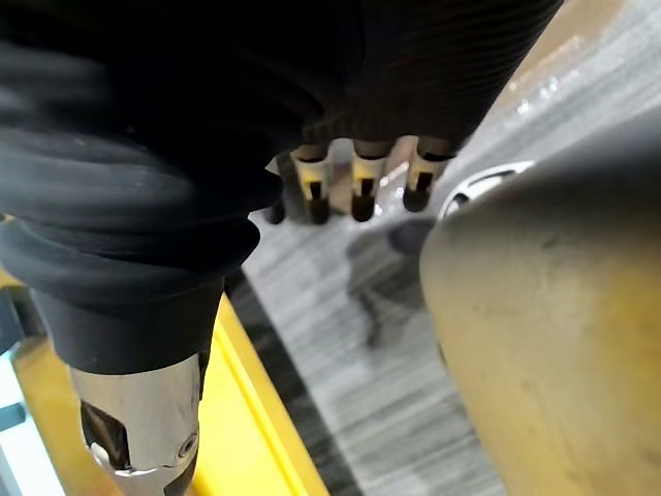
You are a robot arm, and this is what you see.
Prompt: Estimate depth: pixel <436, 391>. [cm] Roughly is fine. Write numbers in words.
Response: fifty-eight centimetres

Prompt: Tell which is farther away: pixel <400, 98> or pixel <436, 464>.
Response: pixel <436, 464>

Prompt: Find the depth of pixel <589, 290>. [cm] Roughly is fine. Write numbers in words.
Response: nine centimetres

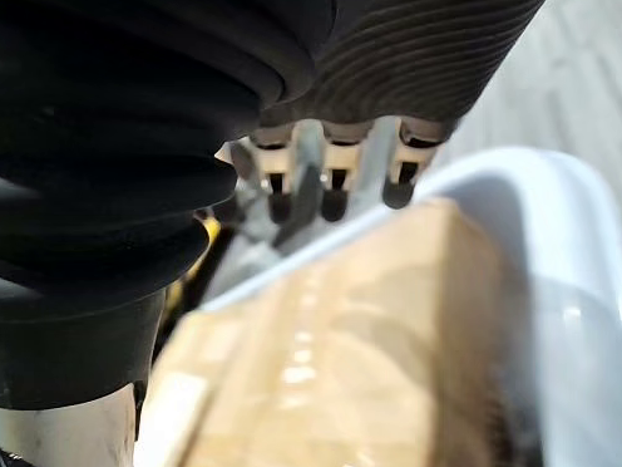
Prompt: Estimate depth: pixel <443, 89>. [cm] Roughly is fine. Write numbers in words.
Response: nine centimetres

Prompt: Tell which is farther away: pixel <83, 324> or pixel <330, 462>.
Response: pixel <330, 462>

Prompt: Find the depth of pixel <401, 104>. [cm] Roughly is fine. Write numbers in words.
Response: ten centimetres

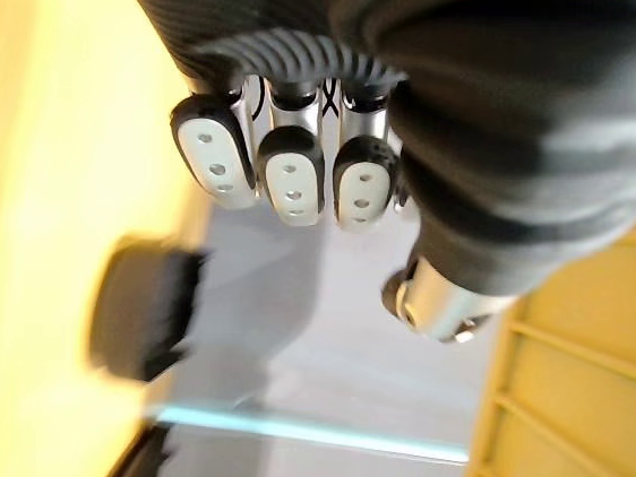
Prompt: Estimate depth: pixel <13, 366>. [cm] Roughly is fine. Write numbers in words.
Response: twenty-three centimetres

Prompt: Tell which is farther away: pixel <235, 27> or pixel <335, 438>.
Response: pixel <335, 438>

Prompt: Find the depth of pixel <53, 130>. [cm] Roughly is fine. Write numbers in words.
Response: twenty-one centimetres

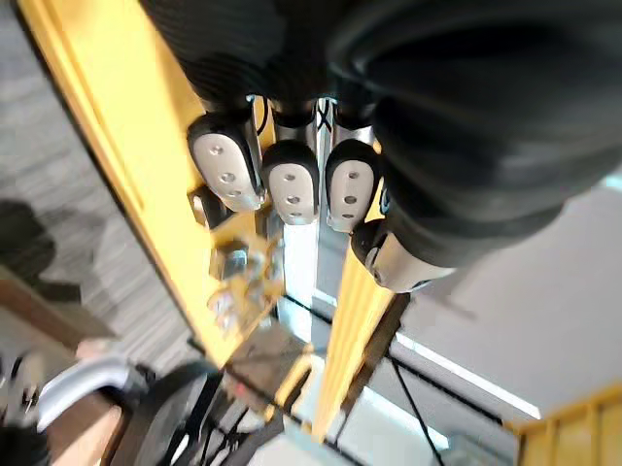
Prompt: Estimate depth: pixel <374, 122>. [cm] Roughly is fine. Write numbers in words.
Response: seven centimetres

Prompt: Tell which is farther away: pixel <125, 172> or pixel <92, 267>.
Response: pixel <92, 267>

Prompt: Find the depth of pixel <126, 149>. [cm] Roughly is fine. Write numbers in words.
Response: fifty-eight centimetres

